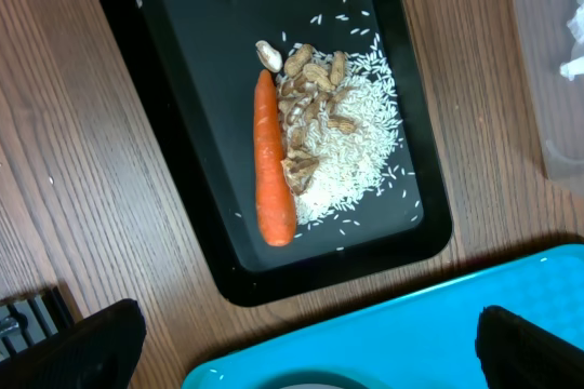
Q1. Side offset from my fingertips to the carrot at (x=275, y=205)? A rough figure will do. Answer in a sentence.
A1. My estimate is 3 centimetres to the left.

Q2. Which way to the black tray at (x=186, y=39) from the tool tip, left or right? Tell me briefly.
A2. My answer: left.

Q3. i need the depth for the carrot
A rough figure will do. Answer in a sentence.
A3. Its depth is about 27 centimetres.

Q4. Determine if the end effector, advanced 50 centimetres along its pointing direction, would still be short of the black tray.
A4. No

